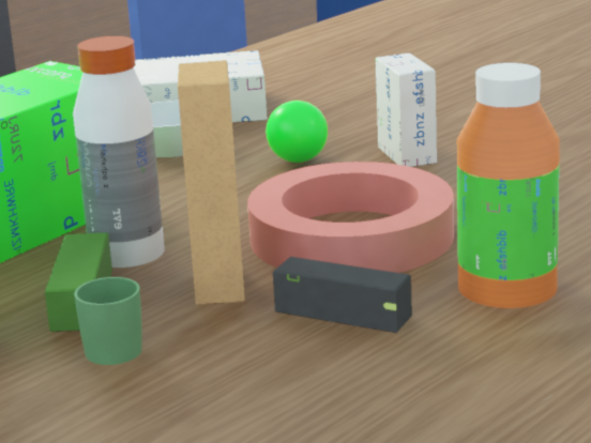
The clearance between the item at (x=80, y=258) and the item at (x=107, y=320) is 1.1 centimetres.
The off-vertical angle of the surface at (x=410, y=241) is 0°.
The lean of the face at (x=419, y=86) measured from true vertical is 0°.
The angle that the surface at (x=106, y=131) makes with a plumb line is 0°.
